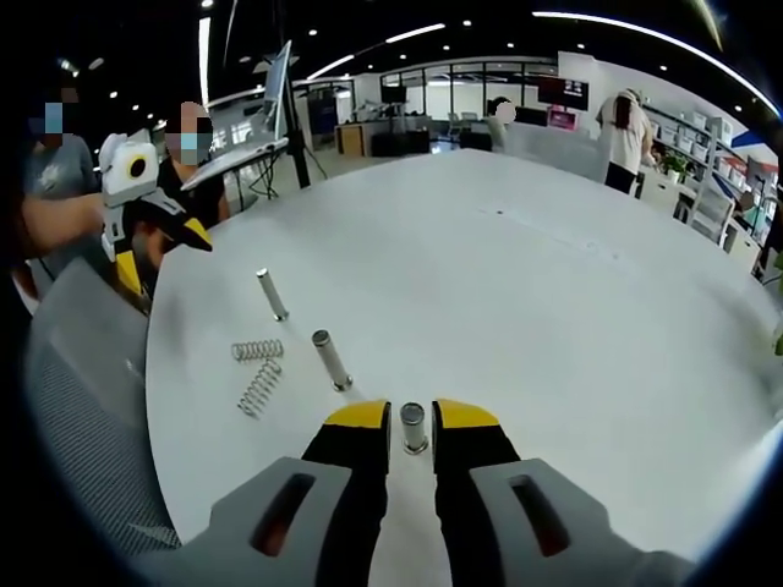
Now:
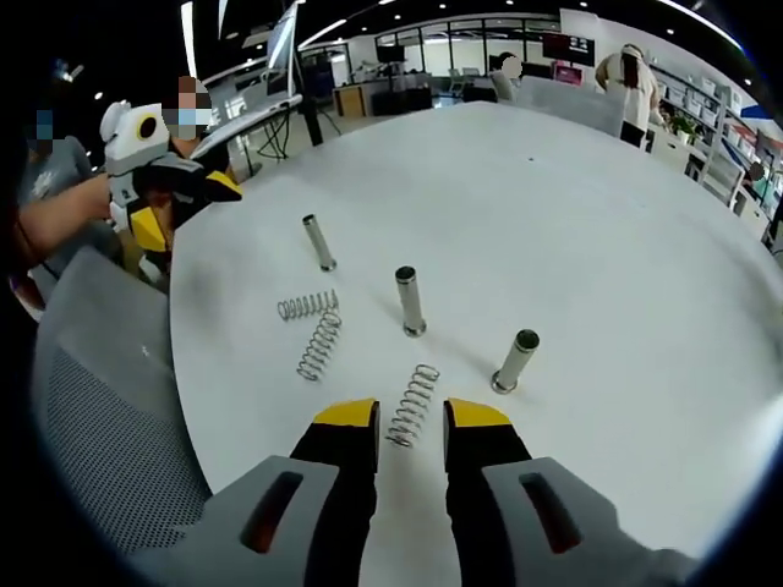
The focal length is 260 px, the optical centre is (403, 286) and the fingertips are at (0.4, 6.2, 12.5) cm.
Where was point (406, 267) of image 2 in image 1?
[322, 330]
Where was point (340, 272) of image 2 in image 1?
[291, 322]
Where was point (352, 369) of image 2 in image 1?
[287, 411]
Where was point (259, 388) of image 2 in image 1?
[209, 417]
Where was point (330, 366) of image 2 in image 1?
[268, 406]
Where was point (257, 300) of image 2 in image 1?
[217, 339]
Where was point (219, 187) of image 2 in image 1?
[194, 236]
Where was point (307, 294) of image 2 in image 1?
[257, 340]
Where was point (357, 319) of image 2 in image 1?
[297, 368]
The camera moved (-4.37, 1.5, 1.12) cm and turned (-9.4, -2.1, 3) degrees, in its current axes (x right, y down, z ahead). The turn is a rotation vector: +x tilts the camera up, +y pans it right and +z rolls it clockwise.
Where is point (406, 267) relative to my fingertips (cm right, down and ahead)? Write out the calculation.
In image 1: (322, 330)
Lens distortion: small
With the camera's turn undone = (322, 330) rotated by (9.4, 2.1, -3) degrees = (335, 291)
Shift in x = 335 - 406 = -71 px
Pixels from centre = 335 - 403 = -68 px
Depth = (focal length · move right - pixels from centre · move ahead) / shift = (260 · (-4.37) - (-68) · 1.12) / (-71) = (-1136.2 - (-76.16)) / (-71) = -1060.04 / (-71) = 14.9 cm
Right of the camera = (x - centre x) · depth / focal length = (406 - 403) · 14.9 / 260 = 0.2 cm
Down from the camera = (y - centre y) · depth / focal length = (267 - 286) · 14.9 / 260 = -1.1 cm
Offset = (right, down, depth) - fingertips = (0.2, -1.1, 14.9) - (0.4, 6.2, 12.5) = (-0.2, -7.3, 2.4) cm
Would the fingertips close on that exact spot? no
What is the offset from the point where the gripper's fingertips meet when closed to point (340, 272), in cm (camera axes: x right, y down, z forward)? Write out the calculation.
In image 1: (291, 322)
Lens distortion: too large to triangulate
Depth by eye ≈ 23.3 cm
Right of the camera ≈ -5.8 cm
Down from the camera ≈ -1.4 cm
Offset = (right, down, depth) - fingertips = (-5.8, -1.4, 23.3) - (0.4, 6.2, 12.5) = (-6.2, -7.6, 10.8) cm
Would the fingertips close on that exact spot? no
